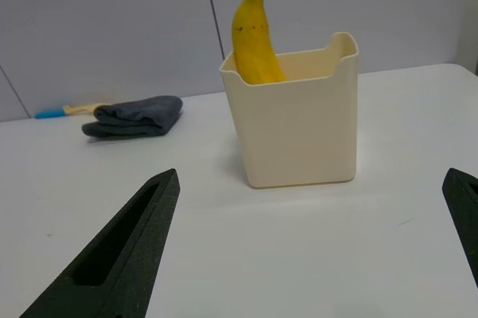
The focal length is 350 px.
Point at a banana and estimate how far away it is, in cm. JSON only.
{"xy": [259, 68], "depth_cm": 33.8}
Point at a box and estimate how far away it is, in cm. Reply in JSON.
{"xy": [294, 115], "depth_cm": 30.1}
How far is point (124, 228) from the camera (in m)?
0.09
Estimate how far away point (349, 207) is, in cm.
31.5
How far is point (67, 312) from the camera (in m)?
0.07
